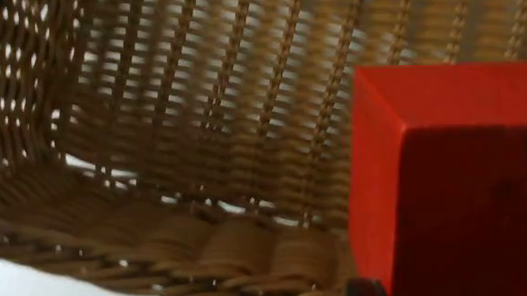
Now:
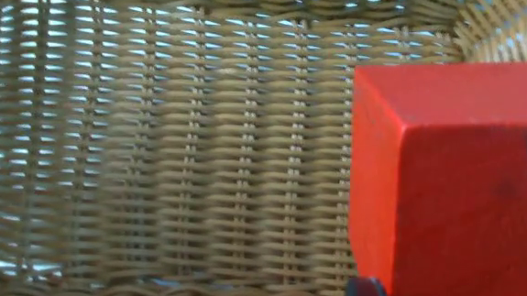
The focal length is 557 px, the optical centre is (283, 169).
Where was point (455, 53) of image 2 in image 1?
hidden
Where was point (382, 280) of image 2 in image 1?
on the gripper
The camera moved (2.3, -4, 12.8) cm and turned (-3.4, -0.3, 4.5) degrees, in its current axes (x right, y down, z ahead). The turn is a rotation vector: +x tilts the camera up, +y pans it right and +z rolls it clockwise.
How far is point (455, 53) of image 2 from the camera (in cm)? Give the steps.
Match in image 1: hidden, so can't triangulate
Depth by eye ≈ 27.7 cm
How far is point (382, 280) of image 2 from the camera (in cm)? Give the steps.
Match in image 1: it moves with the camera, so can't triangulate
Depth by eye ≈ 11.7 cm
